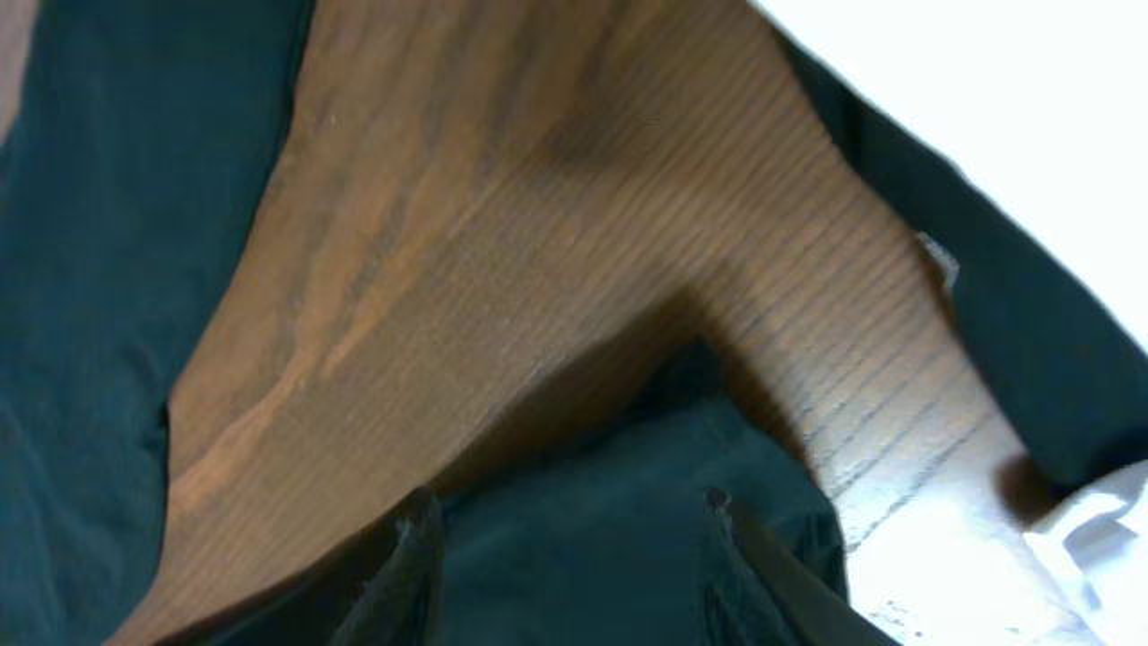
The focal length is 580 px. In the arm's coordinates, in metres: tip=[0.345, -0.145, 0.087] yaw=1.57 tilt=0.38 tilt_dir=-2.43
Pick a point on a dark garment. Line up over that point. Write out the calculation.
Dark garment: pixel (140, 146)
Going straight down, the gripper lands at: (646, 385)
Offset right in the image ≈ -0.200 m
Offset up in the image ≈ 0.082 m
Image right, in the arm's axes = (cos(yaw), sin(yaw)) = (cos(1.57), sin(1.57)) = (0.001, 1.000)
Image up, in the arm's axes = (-sin(yaw), cos(yaw)) = (-1.000, 0.001)
Move = offset right × image right + offset up × image up = -0.200 × (0.001, 1.000) + 0.082 × (-1.000, 0.001) = (-0.082, -0.200) m
Goal = tip + move = (0.345, -0.145) + (-0.082, -0.200) = (0.263, -0.345) m
Distance to move = √((-0.082)² + (-0.200)²) = 0.216 m
Lined up already (within 0.02 m)? 0.216 ≥ 0.02, so no
